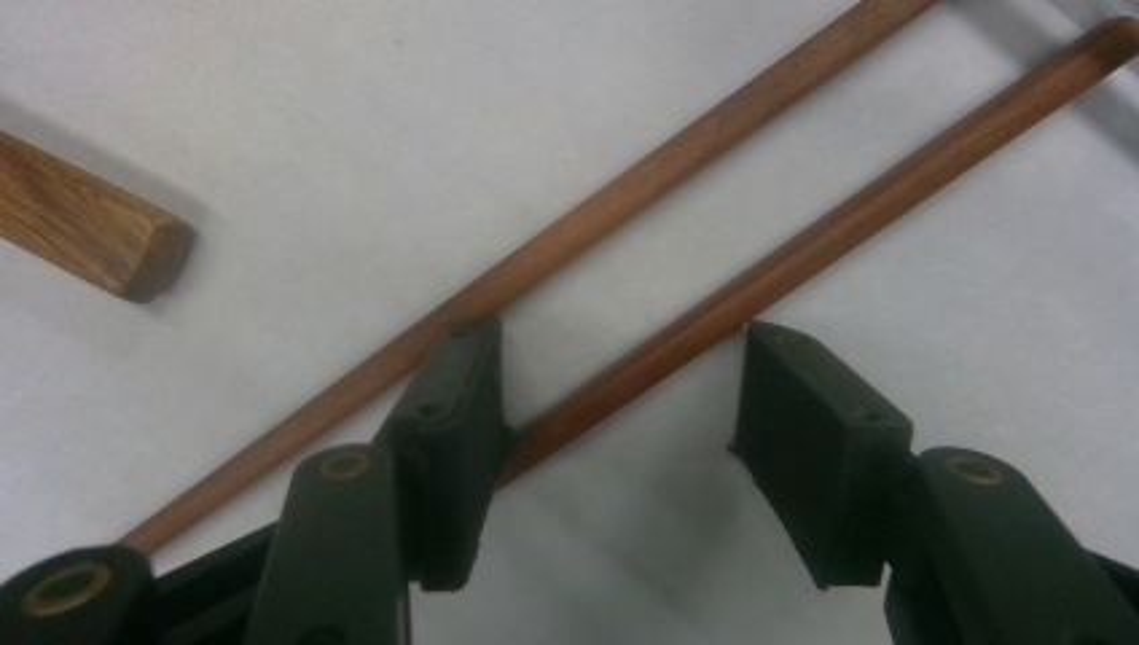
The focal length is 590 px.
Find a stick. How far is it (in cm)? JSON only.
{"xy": [73, 219], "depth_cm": 9.5}
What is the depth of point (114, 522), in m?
0.11
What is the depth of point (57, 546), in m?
0.11
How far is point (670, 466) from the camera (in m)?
0.11
